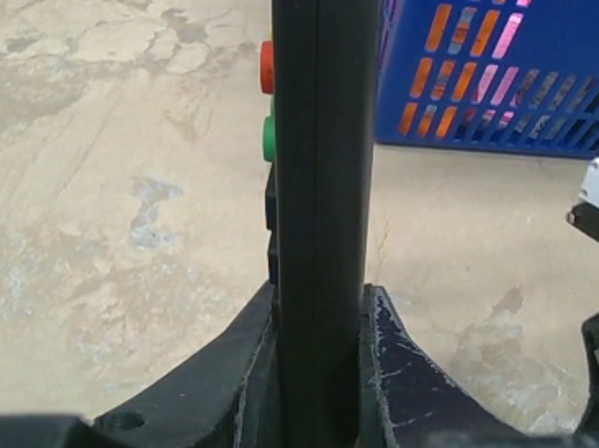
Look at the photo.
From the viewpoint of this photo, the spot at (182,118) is 465mm away.
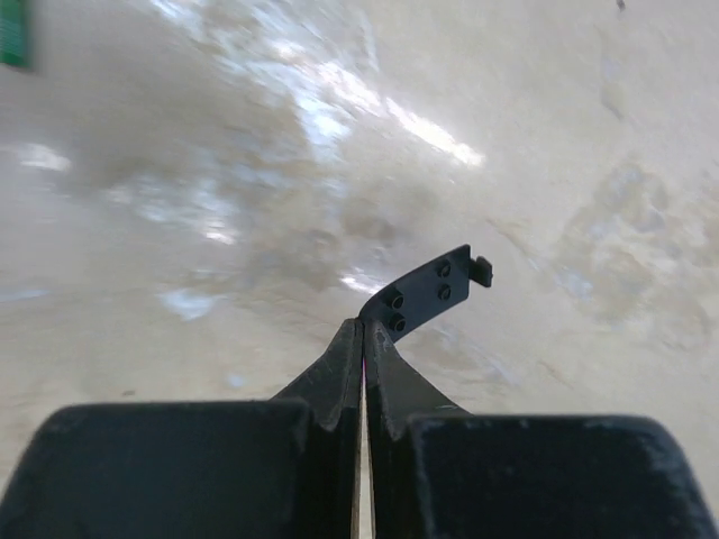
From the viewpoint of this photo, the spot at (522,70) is 200mm away.
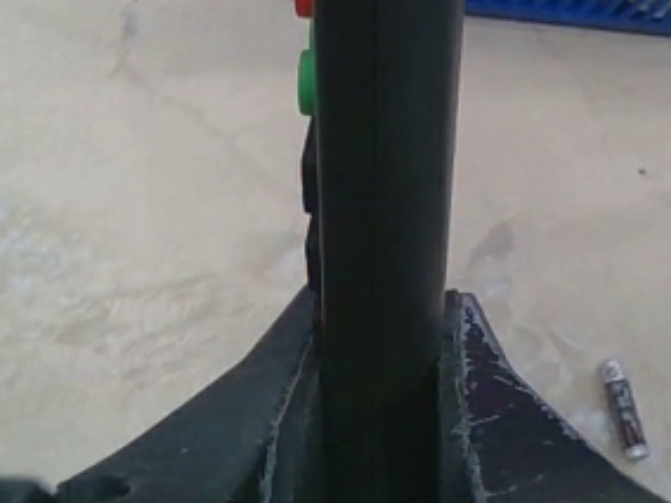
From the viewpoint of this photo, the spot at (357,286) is 99mm away.
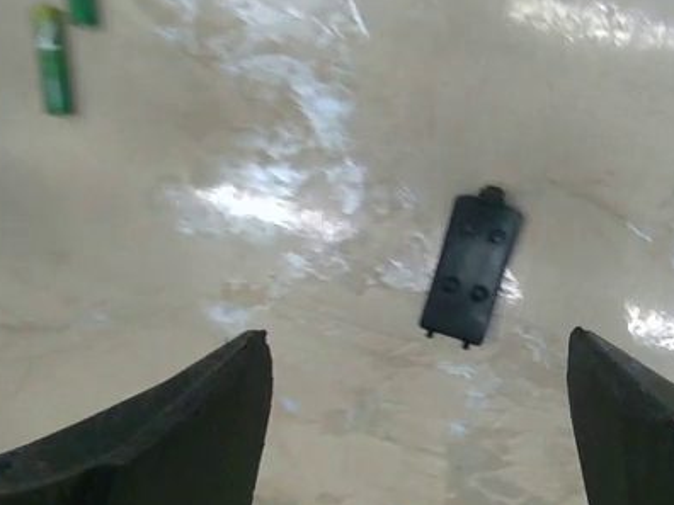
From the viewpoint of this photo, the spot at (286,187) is 280mm away.
